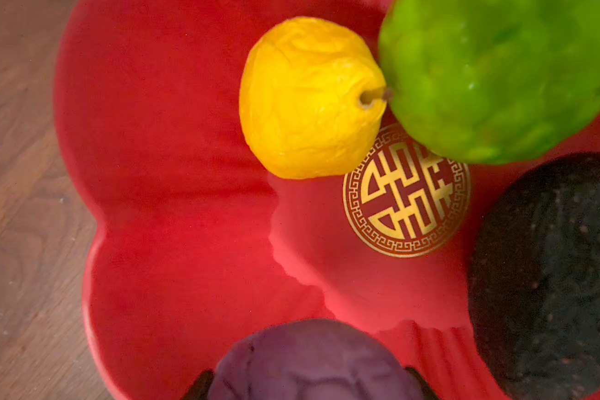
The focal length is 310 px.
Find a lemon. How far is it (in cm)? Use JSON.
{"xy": [304, 98], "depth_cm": 9.0}
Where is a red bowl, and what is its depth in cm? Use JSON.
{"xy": [171, 132], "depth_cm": 12.2}
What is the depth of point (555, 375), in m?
0.103
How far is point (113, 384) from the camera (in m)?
0.108
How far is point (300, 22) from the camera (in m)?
0.096
